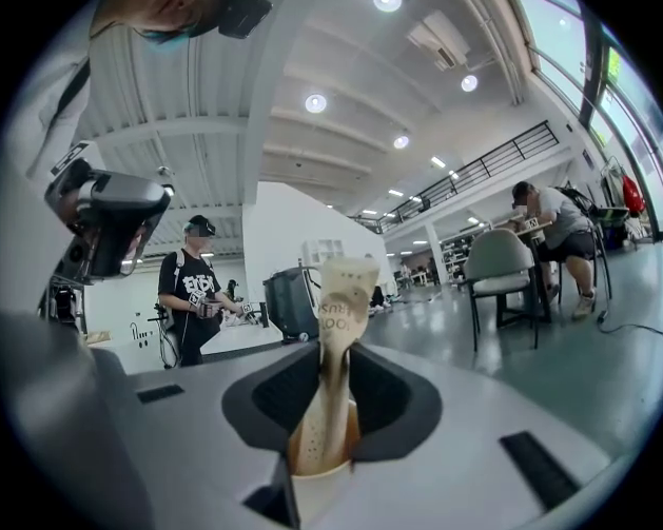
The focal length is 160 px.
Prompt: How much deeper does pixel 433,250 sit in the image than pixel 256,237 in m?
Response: 2.50 m

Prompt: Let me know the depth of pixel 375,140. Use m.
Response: 5.57 m

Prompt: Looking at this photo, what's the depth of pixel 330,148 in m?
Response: 5.79 m

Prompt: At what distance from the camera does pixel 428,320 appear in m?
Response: 1.82 m

